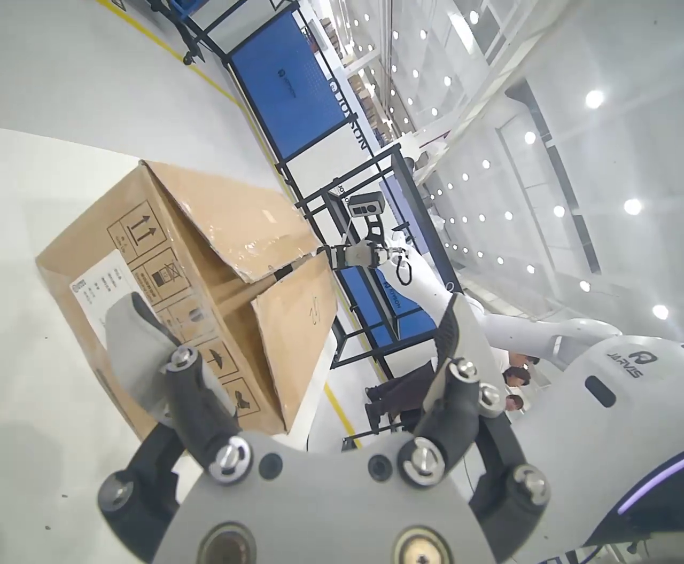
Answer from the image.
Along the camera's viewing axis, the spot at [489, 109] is 484.6 centimeters out.
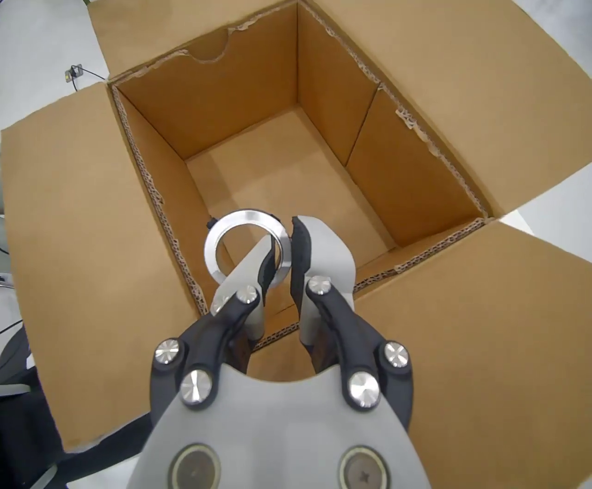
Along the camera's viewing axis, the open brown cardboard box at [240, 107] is 31.7 centimeters out.
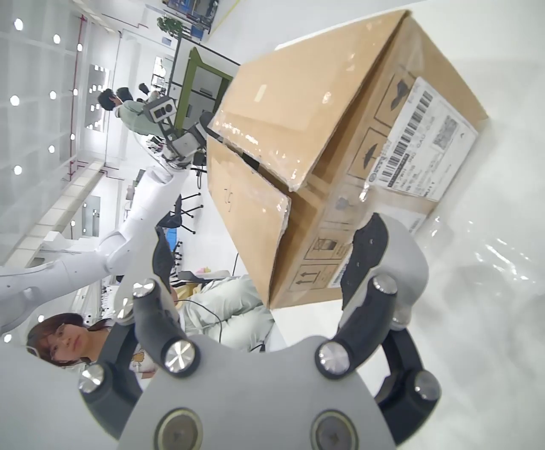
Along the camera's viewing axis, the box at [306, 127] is 14.4 centimeters out.
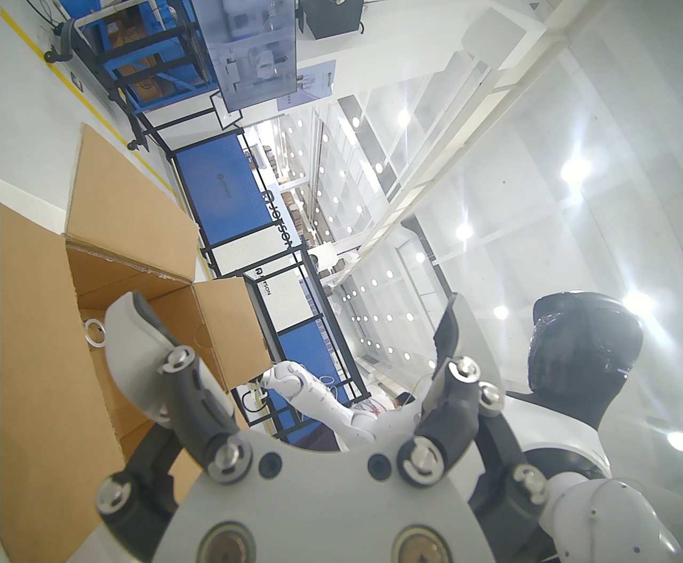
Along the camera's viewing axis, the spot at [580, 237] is 372.9 centimeters out.
